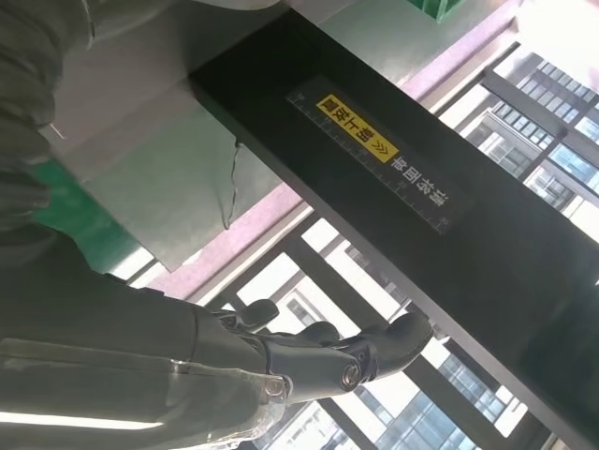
<question>depth of the post @ (453, 215)
(Unit: cm) No need to be exact.</question>
<answer>34</answer>
<question>Kindly provide the distance between the post @ (453, 215) and pixel (563, 264). (Unit: cm) No need to be exact.</question>
<answer>10</answer>
<question>So which is further, pixel (446, 141) or pixel (563, 264)?</question>
<answer>pixel (446, 141)</answer>
<question>Okay, pixel (430, 278) versus pixel (170, 213): which one's closer to the camera?</question>
<answer>pixel (430, 278)</answer>
<question>how far away is pixel (551, 122) from pixel (170, 213)
(Unit: cm) No need to be exact.</question>
<answer>357</answer>
